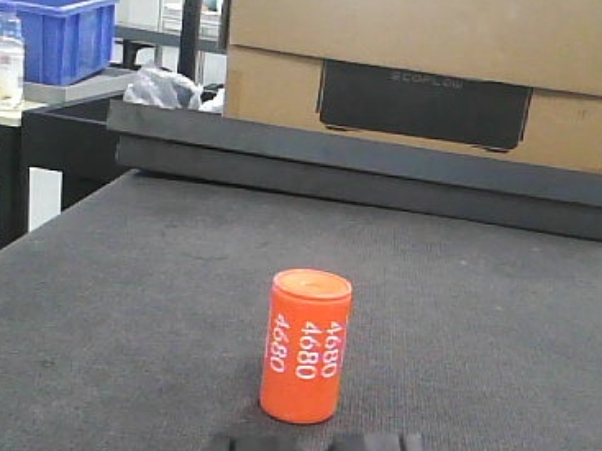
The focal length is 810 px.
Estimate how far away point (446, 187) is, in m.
0.92
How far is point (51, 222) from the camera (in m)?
0.78
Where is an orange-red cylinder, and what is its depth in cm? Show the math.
Location: (310, 300)
Edges: (297, 424), (314, 269)
Span in the image = √((314 - 297)² + (424 - 269)²) = 156 px
True span ≈ 8.7 cm
Depth = focal length · true span / span in the image = 810 · 8.7 / 156 = 45.2 cm
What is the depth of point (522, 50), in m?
0.90
